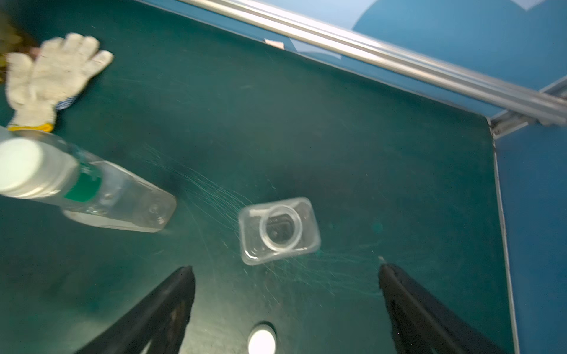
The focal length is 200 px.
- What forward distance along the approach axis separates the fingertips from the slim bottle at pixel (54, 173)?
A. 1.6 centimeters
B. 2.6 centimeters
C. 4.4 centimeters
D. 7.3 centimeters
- D.
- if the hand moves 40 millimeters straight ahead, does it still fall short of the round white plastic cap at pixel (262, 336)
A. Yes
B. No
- A.
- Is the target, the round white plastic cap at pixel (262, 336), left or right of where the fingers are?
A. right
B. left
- B.
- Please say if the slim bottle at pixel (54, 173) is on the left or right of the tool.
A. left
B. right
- A.
